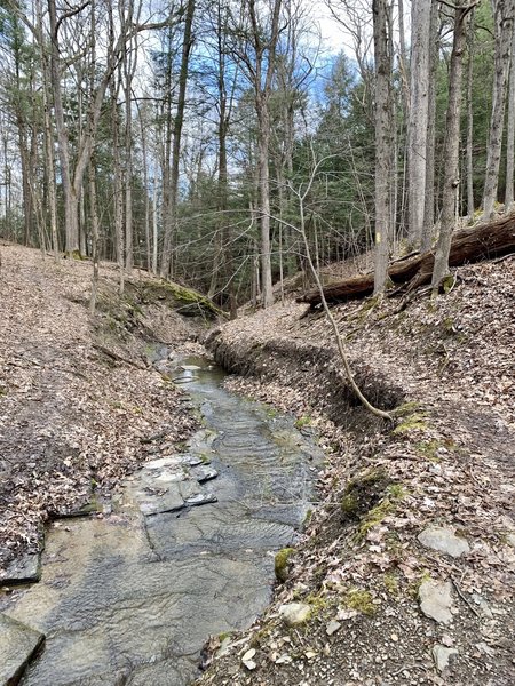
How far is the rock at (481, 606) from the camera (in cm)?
300.2
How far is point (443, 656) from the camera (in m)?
2.70
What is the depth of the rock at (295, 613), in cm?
323.4
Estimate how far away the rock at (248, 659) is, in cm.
307.9
